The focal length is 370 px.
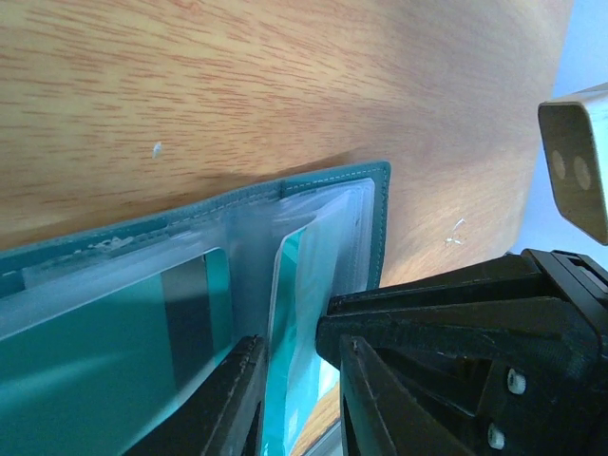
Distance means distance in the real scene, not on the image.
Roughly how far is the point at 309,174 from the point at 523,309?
0.254 ft

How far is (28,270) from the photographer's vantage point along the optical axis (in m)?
0.067

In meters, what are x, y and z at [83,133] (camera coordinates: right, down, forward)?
(-0.043, -0.018, 0.073)

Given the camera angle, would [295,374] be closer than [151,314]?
No

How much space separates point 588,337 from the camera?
9.4 centimetres

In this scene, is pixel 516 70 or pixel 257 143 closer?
pixel 257 143

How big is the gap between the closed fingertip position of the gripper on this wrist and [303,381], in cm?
4.3

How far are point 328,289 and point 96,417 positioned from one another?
0.264ft

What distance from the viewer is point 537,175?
1.896 ft

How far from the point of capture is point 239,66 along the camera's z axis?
9.8 cm

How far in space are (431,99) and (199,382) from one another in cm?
18.8

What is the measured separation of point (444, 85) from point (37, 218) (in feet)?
0.686

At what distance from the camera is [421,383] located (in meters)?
0.145

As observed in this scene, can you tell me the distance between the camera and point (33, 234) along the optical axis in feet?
0.229

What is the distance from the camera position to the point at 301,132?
0.406 ft

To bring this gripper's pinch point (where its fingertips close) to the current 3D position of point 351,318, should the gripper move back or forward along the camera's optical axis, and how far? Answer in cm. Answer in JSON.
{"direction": "forward", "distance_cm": 3.3}

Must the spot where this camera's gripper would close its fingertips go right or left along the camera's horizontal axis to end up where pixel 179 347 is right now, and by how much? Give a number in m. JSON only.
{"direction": "left", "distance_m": 0.032}

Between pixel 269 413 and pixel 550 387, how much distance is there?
3.07 inches

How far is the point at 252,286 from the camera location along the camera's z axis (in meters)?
0.105

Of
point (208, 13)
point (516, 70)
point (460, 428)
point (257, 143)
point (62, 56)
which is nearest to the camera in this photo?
point (62, 56)

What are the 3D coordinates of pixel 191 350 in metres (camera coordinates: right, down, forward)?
(-0.029, 0.033, 0.099)

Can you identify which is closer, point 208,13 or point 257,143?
point 208,13

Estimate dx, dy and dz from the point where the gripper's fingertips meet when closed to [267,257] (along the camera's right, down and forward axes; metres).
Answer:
(-0.010, -0.025, 0.009)

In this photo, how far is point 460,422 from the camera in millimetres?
132

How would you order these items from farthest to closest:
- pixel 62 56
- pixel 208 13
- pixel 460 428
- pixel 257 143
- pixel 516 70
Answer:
pixel 516 70 → pixel 460 428 → pixel 257 143 → pixel 208 13 → pixel 62 56

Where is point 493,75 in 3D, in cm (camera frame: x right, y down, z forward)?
(14.9, -11.6, 28.4)

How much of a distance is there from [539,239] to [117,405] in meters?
0.688
